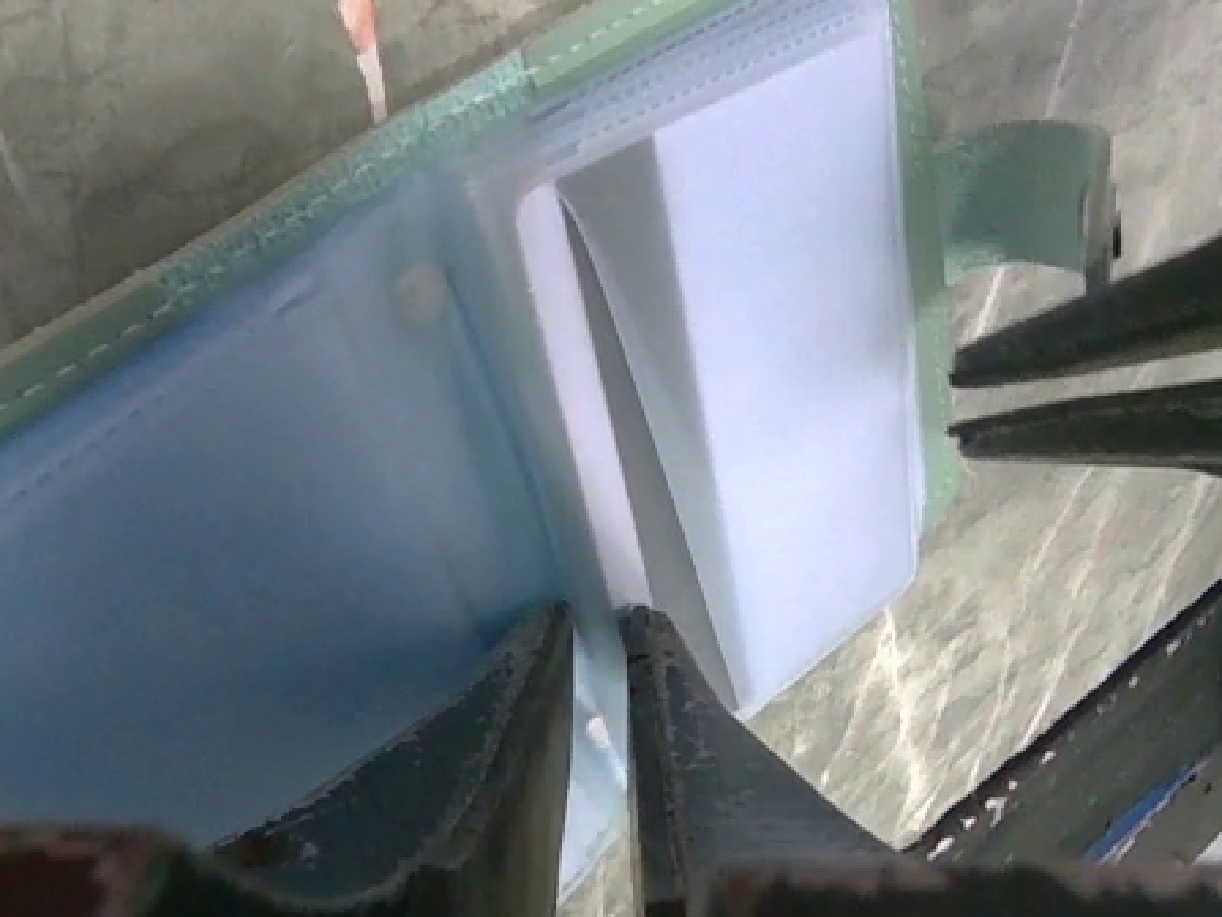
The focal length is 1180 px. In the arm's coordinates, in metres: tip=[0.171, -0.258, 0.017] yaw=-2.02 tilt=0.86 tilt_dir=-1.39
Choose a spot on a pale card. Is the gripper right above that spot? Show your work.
Pale card: at (786, 345)
Where the gripper would land: (557, 604)
Gap right in the picture: about 0.025 m
Gap up in the picture: about 0.033 m
Picture right, in the arm's axes = (cos(yaw), sin(yaw)) = (cos(-2.02), sin(-2.02)) = (-0.434, -0.901)
Picture up, in the arm's axes = (-sin(yaw), cos(yaw)) = (0.901, -0.434)
Move = gap right * picture right + gap up * picture up = 0.025 * (-0.434, -0.901) + 0.033 * (0.901, -0.434) = (0.019, -0.037) m
New position = tip + move = (0.171, -0.258) + (0.019, -0.037) = (0.190, -0.295) m
Length of the move = sqrt(0.019^2 + (-0.037)^2) = 0.042 m
Lined up (within 0.02 m)? 0.042 >= 0.02, so no
